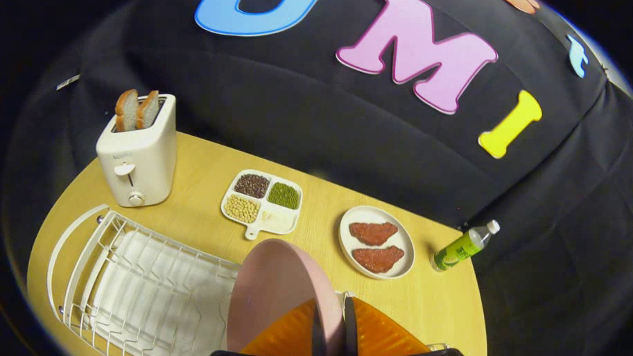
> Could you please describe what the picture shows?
The picture shows a gripper with orange fingers holding a pink object over a table with a toaster, a dish rack, plates of food and a green bottle, in front of a black cloth bearing colourful letters.
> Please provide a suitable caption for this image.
A robot's gripper holds a pink item above a table set with kitchenware and food items.
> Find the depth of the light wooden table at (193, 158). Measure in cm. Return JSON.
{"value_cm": 48.1}
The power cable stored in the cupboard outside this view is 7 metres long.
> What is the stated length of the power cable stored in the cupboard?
7 metres
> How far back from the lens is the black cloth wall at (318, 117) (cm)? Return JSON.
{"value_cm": 54.0}
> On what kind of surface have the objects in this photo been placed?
The objects rest on a light wooden tabletop.
